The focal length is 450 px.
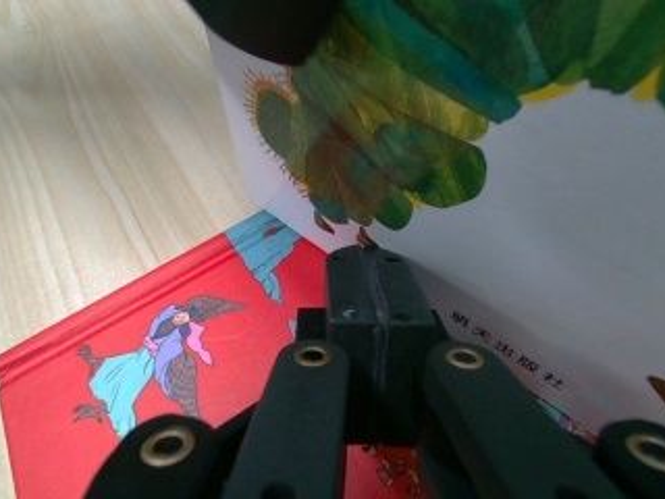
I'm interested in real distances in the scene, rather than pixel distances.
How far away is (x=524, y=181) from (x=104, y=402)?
4.15 inches

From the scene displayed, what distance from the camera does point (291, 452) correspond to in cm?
5.0

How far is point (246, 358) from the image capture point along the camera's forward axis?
0.370ft

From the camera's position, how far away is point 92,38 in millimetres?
213

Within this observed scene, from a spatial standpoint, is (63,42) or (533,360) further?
(63,42)

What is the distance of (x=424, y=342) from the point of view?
0.237ft

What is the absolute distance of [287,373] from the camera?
6.3cm

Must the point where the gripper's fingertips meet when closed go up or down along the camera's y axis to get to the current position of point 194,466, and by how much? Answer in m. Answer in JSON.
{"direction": "down", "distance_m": 0.018}

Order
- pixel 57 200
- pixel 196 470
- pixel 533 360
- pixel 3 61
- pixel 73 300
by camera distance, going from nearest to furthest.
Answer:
pixel 196 470 < pixel 533 360 < pixel 73 300 < pixel 57 200 < pixel 3 61

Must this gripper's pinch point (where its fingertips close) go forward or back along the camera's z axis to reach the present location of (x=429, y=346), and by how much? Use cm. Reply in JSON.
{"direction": "back", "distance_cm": 4.0}

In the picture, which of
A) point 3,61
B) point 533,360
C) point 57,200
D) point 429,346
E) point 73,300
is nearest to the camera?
point 429,346

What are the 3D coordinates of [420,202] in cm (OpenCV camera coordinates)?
(1.8, -1.0, 9.3)

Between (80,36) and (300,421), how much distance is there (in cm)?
23.6

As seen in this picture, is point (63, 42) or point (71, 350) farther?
point (63, 42)

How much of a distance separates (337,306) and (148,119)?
14.0 cm

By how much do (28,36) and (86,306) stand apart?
0.177 m

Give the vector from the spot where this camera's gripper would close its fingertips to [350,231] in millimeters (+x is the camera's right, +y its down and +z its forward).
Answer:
(0, -11, 8)

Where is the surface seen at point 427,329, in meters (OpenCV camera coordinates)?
(0.015, 0.013, 0.072)

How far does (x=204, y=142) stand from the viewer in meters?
0.167

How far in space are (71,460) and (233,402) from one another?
0.129 ft

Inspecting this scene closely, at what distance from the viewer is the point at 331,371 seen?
6.3 centimetres

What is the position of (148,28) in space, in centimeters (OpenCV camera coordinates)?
(-8.8, -10.6, 21.2)

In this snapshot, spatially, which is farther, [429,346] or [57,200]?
[57,200]

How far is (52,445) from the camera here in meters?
0.104

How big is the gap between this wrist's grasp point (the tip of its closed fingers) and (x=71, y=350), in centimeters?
7.7

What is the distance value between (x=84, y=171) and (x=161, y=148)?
3.0cm

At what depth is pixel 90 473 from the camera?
3.95 inches
